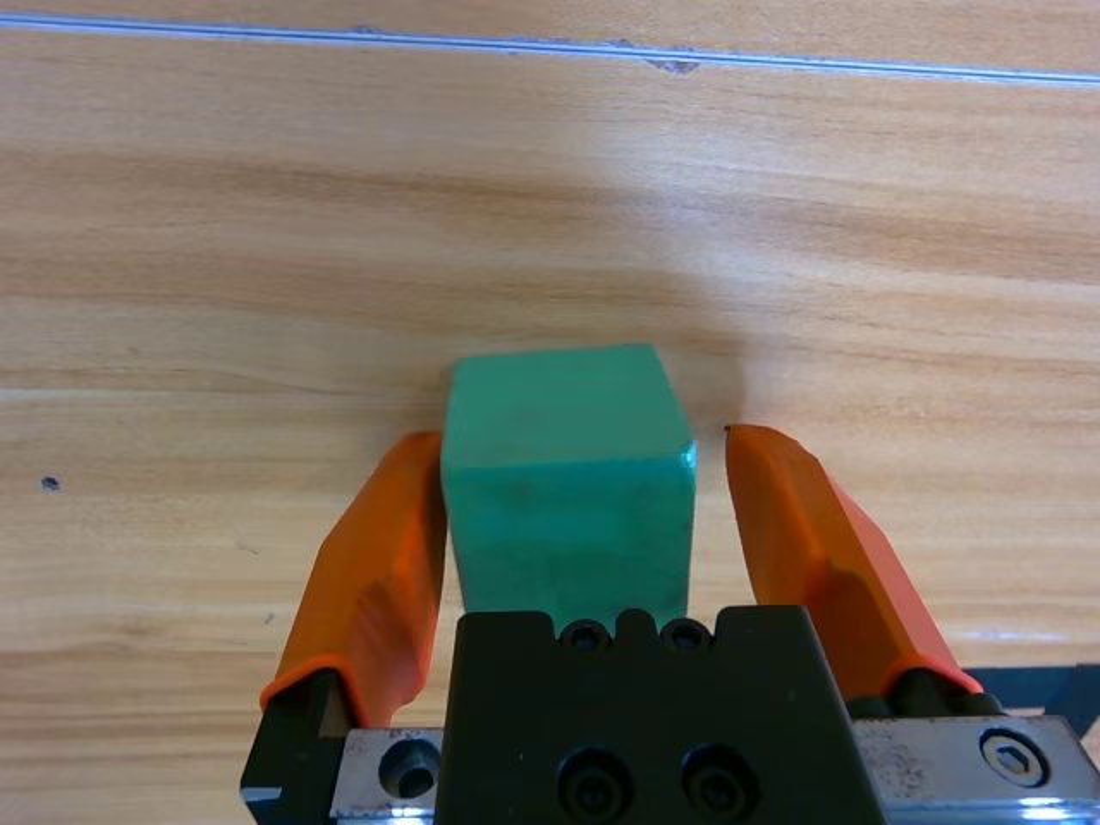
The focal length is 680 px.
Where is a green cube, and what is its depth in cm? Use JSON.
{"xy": [568, 473], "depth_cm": 10.2}
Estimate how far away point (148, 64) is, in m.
0.11
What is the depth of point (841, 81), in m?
0.12
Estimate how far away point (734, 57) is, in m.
0.11
